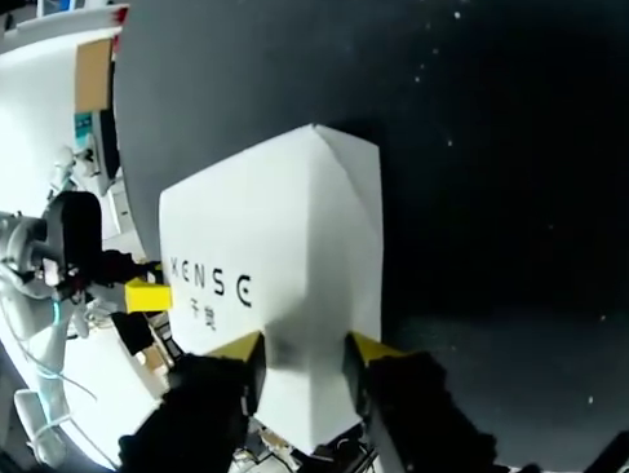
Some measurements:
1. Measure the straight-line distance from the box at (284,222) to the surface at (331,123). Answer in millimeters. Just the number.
69
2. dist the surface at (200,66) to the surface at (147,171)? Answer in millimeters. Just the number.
274
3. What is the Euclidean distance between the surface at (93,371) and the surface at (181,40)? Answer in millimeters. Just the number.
3656
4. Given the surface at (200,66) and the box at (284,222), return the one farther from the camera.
surface at (200,66)
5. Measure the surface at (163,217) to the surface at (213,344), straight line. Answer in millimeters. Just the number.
120
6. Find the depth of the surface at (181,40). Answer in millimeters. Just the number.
211
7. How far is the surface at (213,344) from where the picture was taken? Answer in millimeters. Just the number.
147
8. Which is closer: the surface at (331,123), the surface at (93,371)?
surface at (331,123)
